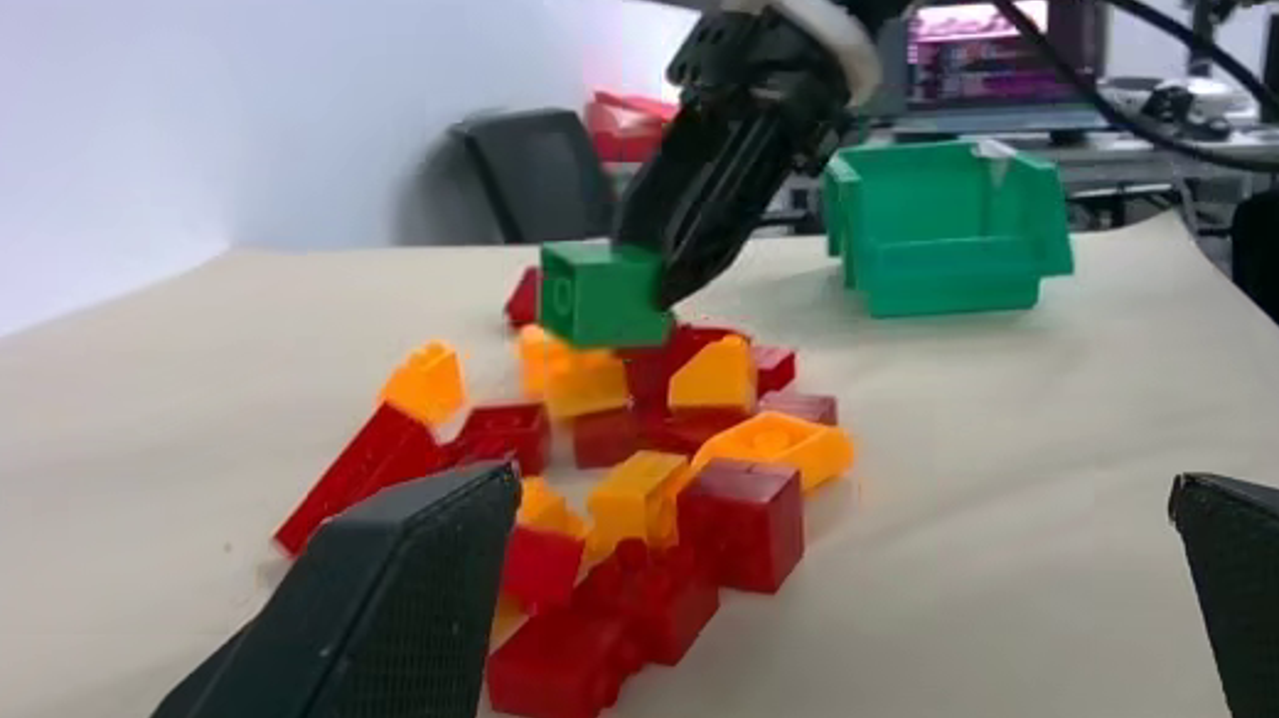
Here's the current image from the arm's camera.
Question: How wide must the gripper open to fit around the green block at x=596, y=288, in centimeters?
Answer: 4.1

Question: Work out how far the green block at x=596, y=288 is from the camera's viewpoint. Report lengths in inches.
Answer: 13.4

